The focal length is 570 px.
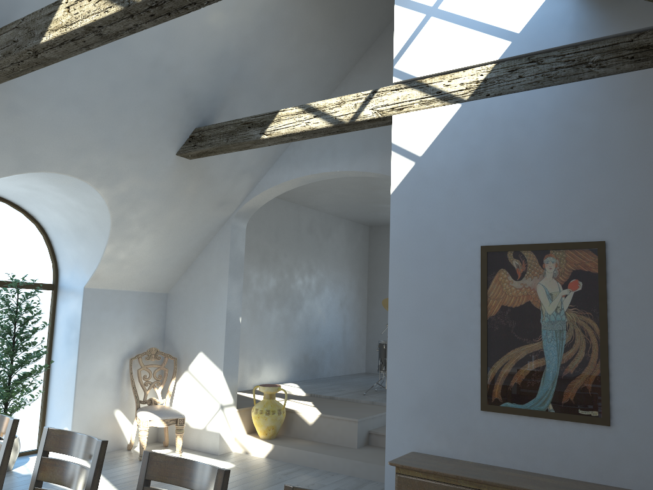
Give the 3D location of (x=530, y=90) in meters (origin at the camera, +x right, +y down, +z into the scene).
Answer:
(1.32, -0.99, 3.65)

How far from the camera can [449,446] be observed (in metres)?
3.66

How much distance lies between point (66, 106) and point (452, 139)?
300 centimetres

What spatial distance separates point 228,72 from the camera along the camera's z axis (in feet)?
16.8

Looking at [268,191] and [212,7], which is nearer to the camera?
[212,7]

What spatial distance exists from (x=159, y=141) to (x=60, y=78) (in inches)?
44.5

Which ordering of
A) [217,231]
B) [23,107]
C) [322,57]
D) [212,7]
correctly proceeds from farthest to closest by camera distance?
[217,231]
[322,57]
[212,7]
[23,107]

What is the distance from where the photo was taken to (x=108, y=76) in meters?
4.48

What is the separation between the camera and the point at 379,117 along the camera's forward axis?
4.28m

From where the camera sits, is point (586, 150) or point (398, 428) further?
point (398, 428)

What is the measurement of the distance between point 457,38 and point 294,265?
5.92 m

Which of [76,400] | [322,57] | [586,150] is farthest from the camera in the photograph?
[76,400]

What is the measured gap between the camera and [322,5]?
5161mm

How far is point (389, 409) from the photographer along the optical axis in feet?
12.9

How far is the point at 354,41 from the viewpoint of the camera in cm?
573

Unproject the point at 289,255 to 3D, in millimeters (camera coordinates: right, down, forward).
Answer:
(-604, 173, 9323)

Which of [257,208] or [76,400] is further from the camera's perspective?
[257,208]

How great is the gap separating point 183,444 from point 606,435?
4.96m

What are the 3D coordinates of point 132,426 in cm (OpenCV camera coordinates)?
(-227, 213, 662)

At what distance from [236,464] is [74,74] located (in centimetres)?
412

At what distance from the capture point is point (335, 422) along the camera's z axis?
642cm

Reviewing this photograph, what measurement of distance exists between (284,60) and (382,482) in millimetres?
4180

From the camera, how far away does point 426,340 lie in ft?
12.6
